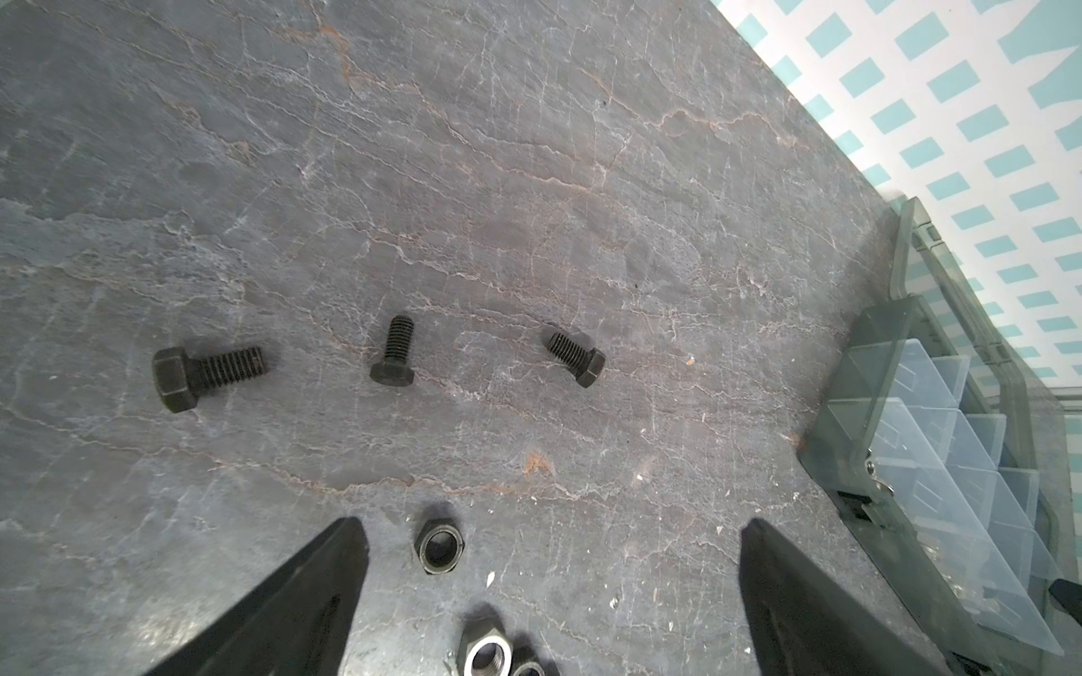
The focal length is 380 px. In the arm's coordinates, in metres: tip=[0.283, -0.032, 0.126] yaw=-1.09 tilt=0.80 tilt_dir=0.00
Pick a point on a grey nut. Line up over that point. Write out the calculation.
Grey nut: pixel (486, 646)
Where the gripper would land: (447, 479)
Gap right in the picture ≈ 0.023 m
Gap up in the picture ≈ -0.076 m
Picture right, in the arm's axes = (cos(yaw), sin(yaw)) = (cos(-1.09), sin(-1.09)) = (0.462, -0.887)
Picture up, in the arm's axes = (-sin(yaw), cos(yaw)) = (0.887, 0.462)
Move = gap right × picture right + gap up × picture up = 0.023 × (0.462, -0.887) + (-0.076) × (0.887, 0.462) = (-0.057, -0.056) m
Goal = tip + move = (0.283, -0.032) + (-0.057, -0.056) = (0.226, -0.088) m
Distance to move = √((-0.057)² + (-0.056)²) = 0.080 m
Already lined up (within 0.02 m)? 0.080 ≥ 0.02, so no
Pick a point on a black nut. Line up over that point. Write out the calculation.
Black nut: pixel (441, 543)
Where the gripper would land: (447, 479)
Gap right in the picture ≈ -0.001 m
Gap up in the picture ≈ -0.029 m
Picture right, in the arm's axes = (cos(yaw), sin(yaw)) = (cos(-1.09), sin(-1.09)) = (0.462, -0.887)
Picture up, in the arm's axes = (-sin(yaw), cos(yaw)) = (0.887, 0.462)
Move = gap right × picture right + gap up × picture up = -0.001 × (0.462, -0.887) + (-0.029) × (0.887, 0.462) = (-0.026, -0.013) m
Goal = tip + move = (0.283, -0.032) + (-0.026, -0.013) = (0.257, -0.045) m
Distance to move = √((-0.026)² + (-0.013)²) = 0.029 m
Already lined up (within 0.02 m)? 0.029 ≥ 0.02, so no
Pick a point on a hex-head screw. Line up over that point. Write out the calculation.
Hex-head screw: pixel (389, 372)
Where the gripper would land: (447, 479)
Gap right in the picture ≈ -0.033 m
Gap up in the picture ≈ 0.049 m
Picture right, in the arm's axes = (cos(yaw), sin(yaw)) = (cos(-1.09), sin(-1.09)) = (0.462, -0.887)
Picture up, in the arm's axes = (-sin(yaw), cos(yaw)) = (0.887, 0.462)
Move = gap right × picture right + gap up × picture up = -0.033 × (0.462, -0.887) + 0.049 × (0.887, 0.462) = (0.028, 0.052) m
Goal = tip + move = (0.283, -0.032) + (0.028, 0.052) = (0.311, 0.020) m
Distance to move = √(0.028² + 0.052²) = 0.059 m
Already lined up (within 0.02 m)? 0.059 ≥ 0.02, so no
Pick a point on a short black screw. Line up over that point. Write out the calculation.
Short black screw: pixel (584, 362)
Where the gripper would land: (447, 479)
Gap right in the picture ≈ 0.076 m
Gap up in the picture ≈ 0.060 m
Picture right, in the arm's axes = (cos(yaw), sin(yaw)) = (cos(-1.09), sin(-1.09)) = (0.462, -0.887)
Picture up, in the arm's axes = (-sin(yaw), cos(yaw)) = (0.887, 0.462)
Move = gap right × picture right + gap up × picture up = 0.076 × (0.462, -0.887) + 0.060 × (0.887, 0.462) = (0.088, -0.040) m
Goal = tip + move = (0.283, -0.032) + (0.088, -0.040) = (0.371, -0.072) m
Distance to move = √(0.088² + (-0.040)²) = 0.097 m
Already lined up (within 0.02 m)? 0.097 ≥ 0.02, so no
